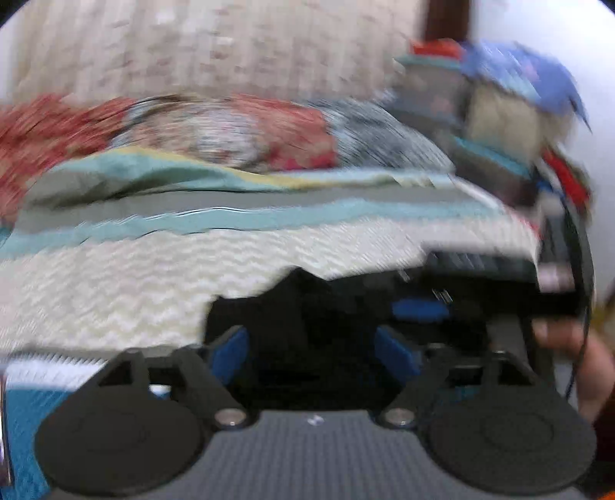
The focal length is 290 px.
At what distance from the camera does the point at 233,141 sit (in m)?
0.648

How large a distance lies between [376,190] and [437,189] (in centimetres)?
23.1

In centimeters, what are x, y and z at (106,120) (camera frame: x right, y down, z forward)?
(-67.9, -46.8, 66.2)

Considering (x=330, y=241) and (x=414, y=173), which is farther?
(x=414, y=173)

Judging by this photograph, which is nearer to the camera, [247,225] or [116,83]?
[247,225]

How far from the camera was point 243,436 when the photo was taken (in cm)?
5.2

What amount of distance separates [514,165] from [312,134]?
0.709 metres

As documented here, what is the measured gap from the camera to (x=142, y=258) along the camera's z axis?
1.267 feet

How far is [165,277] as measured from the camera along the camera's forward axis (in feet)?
1.162

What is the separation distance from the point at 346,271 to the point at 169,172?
468mm

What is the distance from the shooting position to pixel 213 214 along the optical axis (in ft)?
1.734

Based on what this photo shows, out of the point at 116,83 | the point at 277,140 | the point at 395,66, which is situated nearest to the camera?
the point at 277,140

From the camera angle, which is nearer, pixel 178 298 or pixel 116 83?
pixel 178 298

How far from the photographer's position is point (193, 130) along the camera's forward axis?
647 mm

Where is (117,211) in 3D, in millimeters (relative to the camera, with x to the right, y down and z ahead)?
(-432, -113, 513)

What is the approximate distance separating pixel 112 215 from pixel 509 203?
1.205 m

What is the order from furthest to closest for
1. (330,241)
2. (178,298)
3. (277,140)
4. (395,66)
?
(395,66) → (277,140) → (330,241) → (178,298)

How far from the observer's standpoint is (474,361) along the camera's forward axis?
82 mm

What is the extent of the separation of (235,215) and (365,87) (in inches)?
50.13

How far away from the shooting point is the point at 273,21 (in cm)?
96.2

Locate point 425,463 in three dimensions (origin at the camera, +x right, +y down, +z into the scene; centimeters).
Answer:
(2.2, 3.9, 4.3)

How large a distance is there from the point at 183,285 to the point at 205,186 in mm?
335

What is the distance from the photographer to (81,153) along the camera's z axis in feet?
1.954
